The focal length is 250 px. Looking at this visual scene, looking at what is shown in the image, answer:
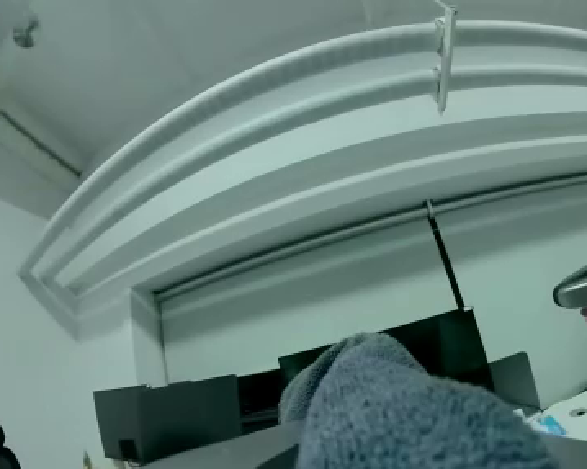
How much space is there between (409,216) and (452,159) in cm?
34.2

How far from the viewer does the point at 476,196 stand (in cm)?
102.1

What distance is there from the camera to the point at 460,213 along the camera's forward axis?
105.0 centimetres

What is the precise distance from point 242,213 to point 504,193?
1.350 m

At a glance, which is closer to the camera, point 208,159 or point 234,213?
point 208,159

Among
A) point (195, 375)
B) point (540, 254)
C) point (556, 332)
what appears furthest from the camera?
point (195, 375)

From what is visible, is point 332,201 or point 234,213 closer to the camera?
point 332,201

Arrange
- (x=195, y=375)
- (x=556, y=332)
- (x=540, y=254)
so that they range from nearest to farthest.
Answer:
1. (x=556, y=332)
2. (x=540, y=254)
3. (x=195, y=375)

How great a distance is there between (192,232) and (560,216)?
2.006 meters

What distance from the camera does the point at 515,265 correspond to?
0.832 m

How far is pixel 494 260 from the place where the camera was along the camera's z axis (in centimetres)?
88.8

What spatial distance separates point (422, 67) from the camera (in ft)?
2.567

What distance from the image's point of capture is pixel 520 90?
85.9 centimetres

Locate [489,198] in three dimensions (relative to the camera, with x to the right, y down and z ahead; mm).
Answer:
(954, -231, 994)

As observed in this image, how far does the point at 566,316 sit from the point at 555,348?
0.578 feet

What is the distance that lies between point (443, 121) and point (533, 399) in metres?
1.196

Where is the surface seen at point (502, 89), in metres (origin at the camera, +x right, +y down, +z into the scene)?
(0.952, -0.814, 0.898)

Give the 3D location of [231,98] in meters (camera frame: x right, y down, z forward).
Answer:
(-0.225, -0.451, 0.846)

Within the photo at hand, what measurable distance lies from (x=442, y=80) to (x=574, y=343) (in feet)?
4.272

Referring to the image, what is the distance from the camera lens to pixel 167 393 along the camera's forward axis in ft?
2.745

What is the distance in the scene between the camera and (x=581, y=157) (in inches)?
28.14

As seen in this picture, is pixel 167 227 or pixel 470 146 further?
pixel 167 227

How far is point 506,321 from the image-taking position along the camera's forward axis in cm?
76.1
